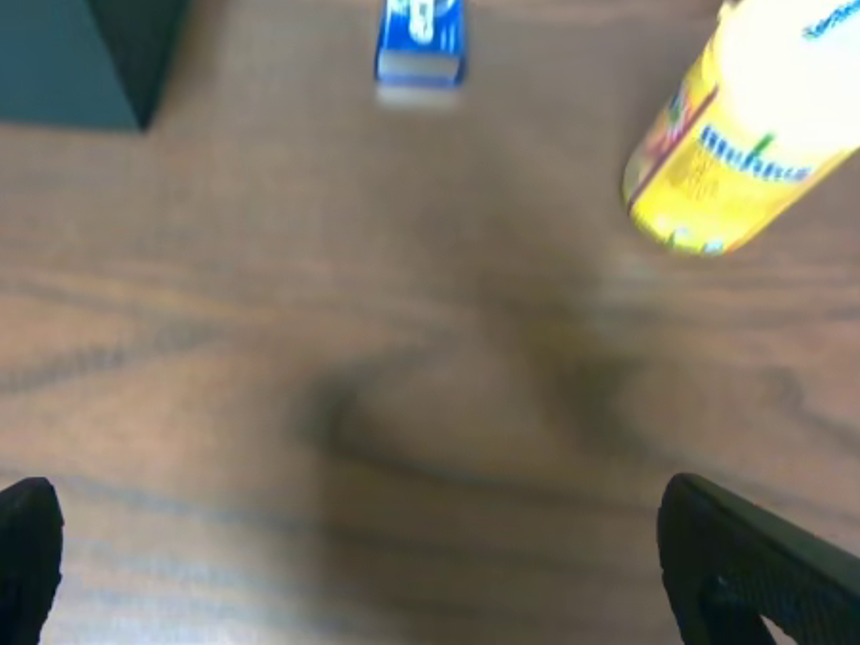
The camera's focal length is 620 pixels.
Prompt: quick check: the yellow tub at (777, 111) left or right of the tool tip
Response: The yellow tub at (777, 111)? right.

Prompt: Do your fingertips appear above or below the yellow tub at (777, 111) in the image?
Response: In the image, the fingertips are below the yellow tub at (777, 111).

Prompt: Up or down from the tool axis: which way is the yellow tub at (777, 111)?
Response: Move the gripper up.

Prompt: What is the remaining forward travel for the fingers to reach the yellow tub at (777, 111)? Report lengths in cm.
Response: About 11.7 centimetres along the axis.

